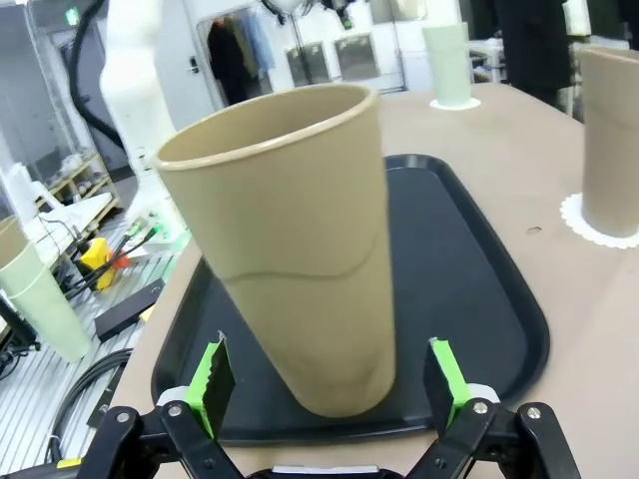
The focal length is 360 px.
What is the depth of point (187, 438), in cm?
8.0
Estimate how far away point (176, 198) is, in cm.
11.5
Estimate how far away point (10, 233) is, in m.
0.366
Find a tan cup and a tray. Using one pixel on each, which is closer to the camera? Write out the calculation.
Tan cup: at (276, 180), depth ≈ 10.0 cm
Tray: at (462, 293), depth ≈ 24.4 cm
Depths: 10.0 < 24.4
Answer: tan cup
